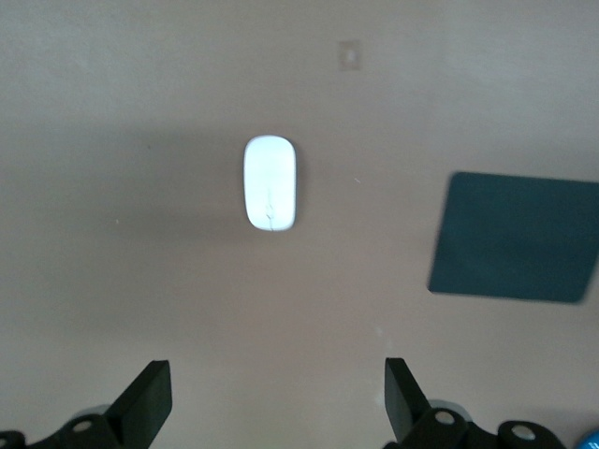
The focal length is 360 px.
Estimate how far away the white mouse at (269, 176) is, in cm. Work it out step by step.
Real size ≈ 11.4 cm
Opposite edges: (269, 136), (269, 230)
Size in the image = 230 - 136 = 94 px
Distance = focal length × real size / size in the image = 360 × 11.4 / 94 = 43.7 cm
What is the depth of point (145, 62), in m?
0.399
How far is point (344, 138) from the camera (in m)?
0.419
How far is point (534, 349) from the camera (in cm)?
50.6
